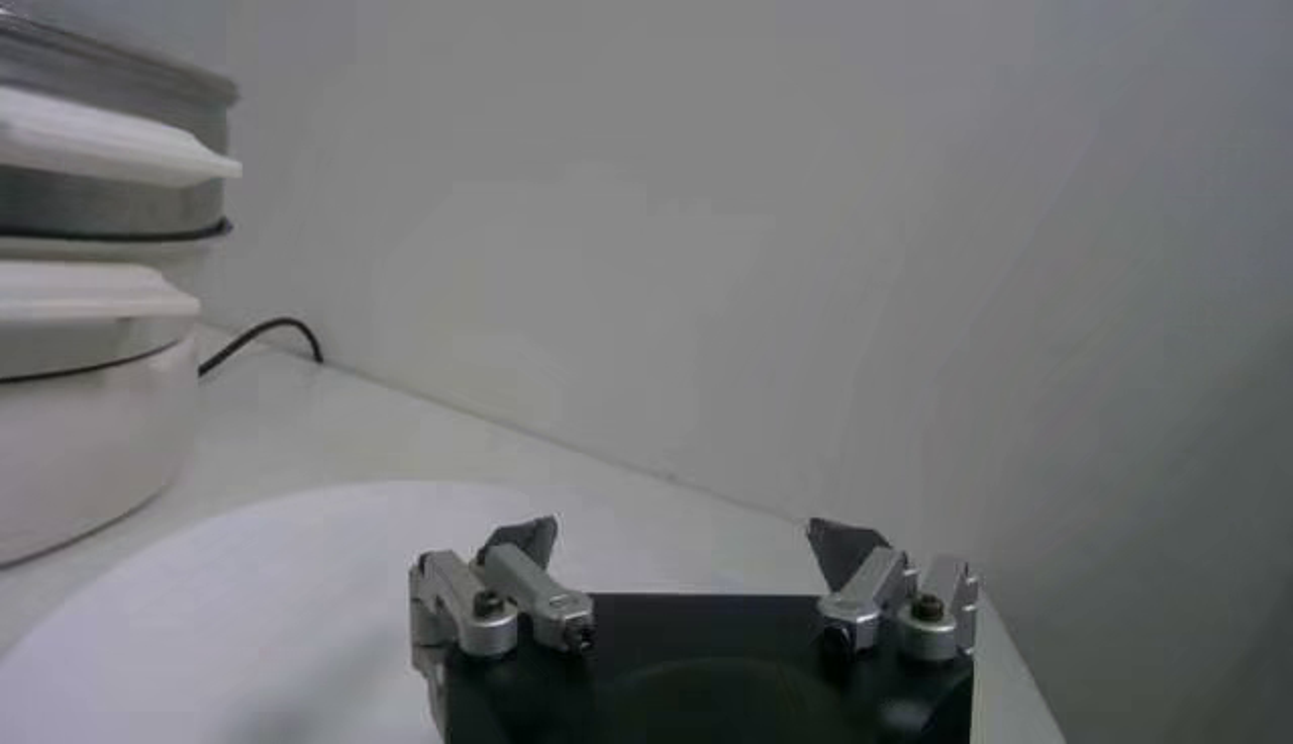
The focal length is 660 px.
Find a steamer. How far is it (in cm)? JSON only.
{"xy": [81, 124], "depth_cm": 22.0}
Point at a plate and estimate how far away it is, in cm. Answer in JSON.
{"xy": [245, 589], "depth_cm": 26.9}
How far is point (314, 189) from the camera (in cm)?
56.7
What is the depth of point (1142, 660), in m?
0.483
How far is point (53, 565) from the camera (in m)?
0.273
